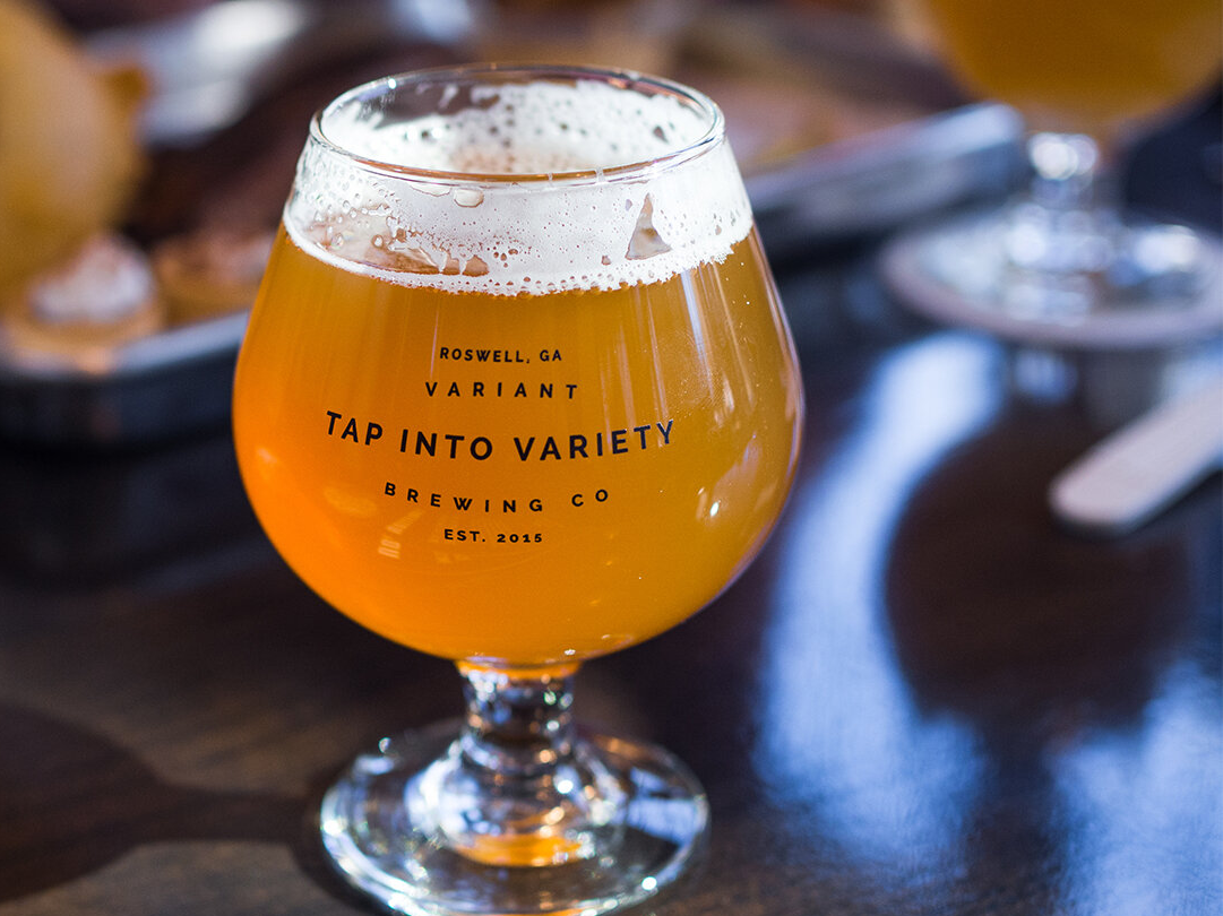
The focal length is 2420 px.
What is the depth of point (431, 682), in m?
0.472
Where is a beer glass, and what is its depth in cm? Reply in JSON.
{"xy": [519, 454], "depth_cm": 37.6}
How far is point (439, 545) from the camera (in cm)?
38.5
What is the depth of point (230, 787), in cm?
43.7
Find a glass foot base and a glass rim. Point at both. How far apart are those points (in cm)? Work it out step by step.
Glass foot base: at (506, 892), depth ≈ 40.9 cm
Glass rim: at (536, 74), depth ≈ 42.6 cm
Gap across the image ≈ 14.1 cm
Depth gap = 42.6 − 40.9 = 1.7 cm
Distance = √(gap across the image² + depth gap²) = √(14.1² + 1.7²) = 14.2 cm
